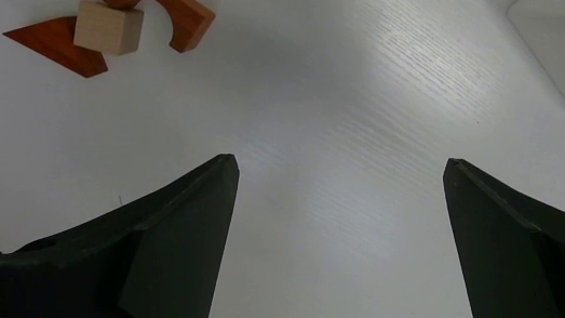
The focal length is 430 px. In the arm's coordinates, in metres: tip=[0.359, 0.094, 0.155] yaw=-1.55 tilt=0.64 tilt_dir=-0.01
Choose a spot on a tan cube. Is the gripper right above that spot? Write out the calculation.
Tan cube: at (105, 30)
Going straight down, the gripper lands at: (332, 86)
Offset right in the picture ≈ -0.147 m
Offset up in the picture ≈ 0.043 m
Picture right, in the arm's axes = (cos(yaw), sin(yaw)) = (cos(-1.55), sin(-1.55)) = (0.021, -1.000)
Picture up, in the arm's axes = (-sin(yaw), cos(yaw)) = (1.000, 0.021)
Move = offset right × picture right + offset up × picture up = -0.147 × (0.021, -1.000) + 0.043 × (1.000, 0.021) = (0.040, 0.148) m
Target = tip + move = (0.359, 0.094) + (0.040, 0.148) = (0.399, 0.242) m
Length of the move = √(0.040² + 0.148²) = 0.153 m
Lined up (within 0.02 m)? 0.153 ≥ 0.02, so no
